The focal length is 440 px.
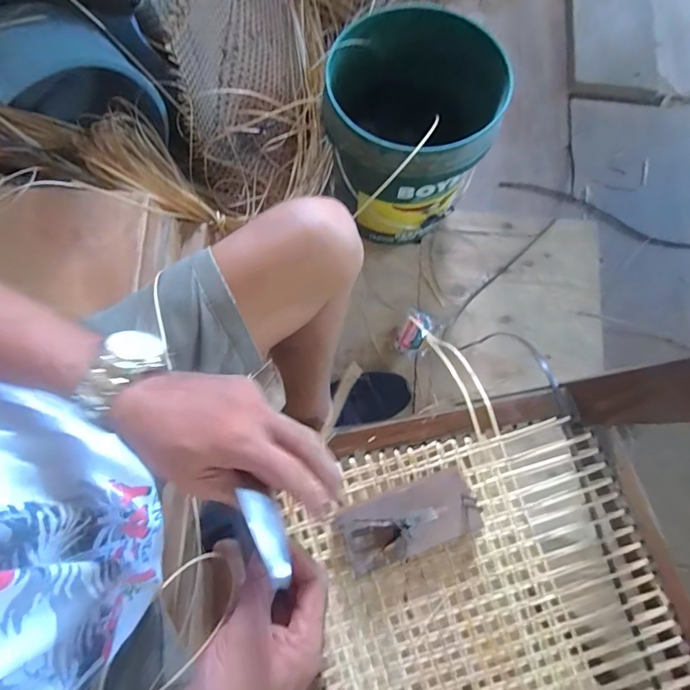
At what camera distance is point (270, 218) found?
1.429 ft

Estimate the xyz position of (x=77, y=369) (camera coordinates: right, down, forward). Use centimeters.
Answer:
(-17.7, 1.6, 27.8)

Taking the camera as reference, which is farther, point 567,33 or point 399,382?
point 567,33

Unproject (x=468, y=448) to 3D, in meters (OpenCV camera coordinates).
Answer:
(0.124, 0.104, 0.460)

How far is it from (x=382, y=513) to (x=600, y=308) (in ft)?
2.529

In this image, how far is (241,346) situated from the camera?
463 mm

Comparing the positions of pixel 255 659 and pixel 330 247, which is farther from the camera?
pixel 330 247

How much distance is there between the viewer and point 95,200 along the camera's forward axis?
0.594m

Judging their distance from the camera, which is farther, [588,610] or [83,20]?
[83,20]

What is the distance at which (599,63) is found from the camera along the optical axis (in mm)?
1057

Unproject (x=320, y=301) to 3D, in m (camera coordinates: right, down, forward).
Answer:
(-0.028, -0.048, 0.472)

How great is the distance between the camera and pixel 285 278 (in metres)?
0.439

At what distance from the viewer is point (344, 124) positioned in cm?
67.3

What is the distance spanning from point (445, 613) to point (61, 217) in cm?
68.5

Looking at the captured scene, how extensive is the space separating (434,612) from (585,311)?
0.742 metres

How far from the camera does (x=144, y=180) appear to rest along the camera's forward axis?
65.8 centimetres

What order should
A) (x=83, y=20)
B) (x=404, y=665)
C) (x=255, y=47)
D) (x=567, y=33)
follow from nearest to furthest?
(x=404, y=665), (x=83, y=20), (x=255, y=47), (x=567, y=33)

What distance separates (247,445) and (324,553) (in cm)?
20.9

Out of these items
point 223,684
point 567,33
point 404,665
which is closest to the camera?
point 223,684

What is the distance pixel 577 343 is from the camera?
3.033ft

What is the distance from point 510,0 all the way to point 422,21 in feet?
1.912

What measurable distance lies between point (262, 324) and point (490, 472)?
27.8 centimetres

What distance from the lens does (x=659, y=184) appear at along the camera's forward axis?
1036 mm
